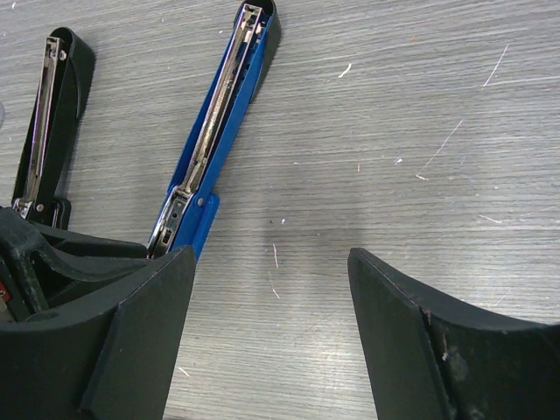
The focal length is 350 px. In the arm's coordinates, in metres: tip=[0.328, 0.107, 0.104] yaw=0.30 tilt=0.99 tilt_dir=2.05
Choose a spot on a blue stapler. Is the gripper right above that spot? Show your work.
Blue stapler: pixel (187, 213)
Where the gripper would land: (306, 251)
Offset right in the picture ≈ -0.078 m
Offset up in the picture ≈ 0.025 m
Picture right, in the arm's axes = (cos(yaw), sin(yaw)) = (cos(0.30), sin(0.30)) = (0.955, 0.296)
Picture up, in the arm's axes = (-sin(yaw), cos(yaw)) = (-0.296, 0.955)
Move = offset right · picture right + offset up · picture up = -0.078 · (0.955, 0.296) + 0.025 · (-0.296, 0.955) = (-0.082, 0.001) m
Target = tip + move = (0.328, 0.107) + (-0.082, 0.001) = (0.246, 0.108) m
Distance to move = √((-0.082)² + 0.001²) = 0.082 m
Lined up (within 0.02 m)? 0.082 ≥ 0.02, so no
